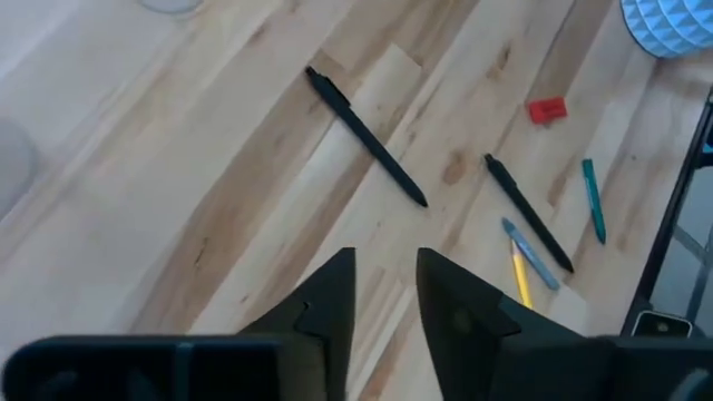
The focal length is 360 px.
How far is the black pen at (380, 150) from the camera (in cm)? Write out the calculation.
Real size ≈ 14.6 cm
Opposite edges: (307, 67), (427, 204)
Size in pixels = sqrt((427 - 307)^2 + (204 - 67)^2) = 182 px
Depth = focal length * real size / size in pixels = 360 * 14.6 / 182 = 28.9 cm
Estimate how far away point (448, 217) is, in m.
0.314
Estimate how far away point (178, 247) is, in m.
0.243
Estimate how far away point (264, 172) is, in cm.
26.6
